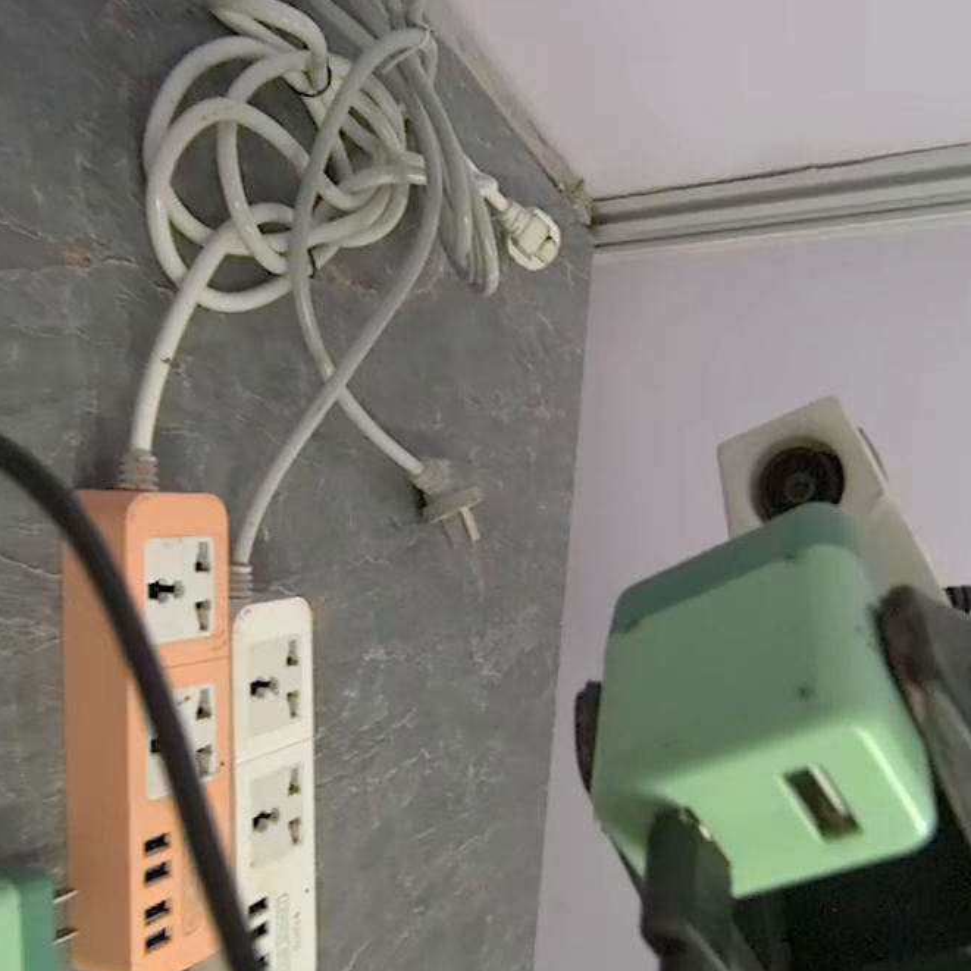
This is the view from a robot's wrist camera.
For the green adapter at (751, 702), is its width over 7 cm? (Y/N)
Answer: N
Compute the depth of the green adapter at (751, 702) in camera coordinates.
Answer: 11.9 cm
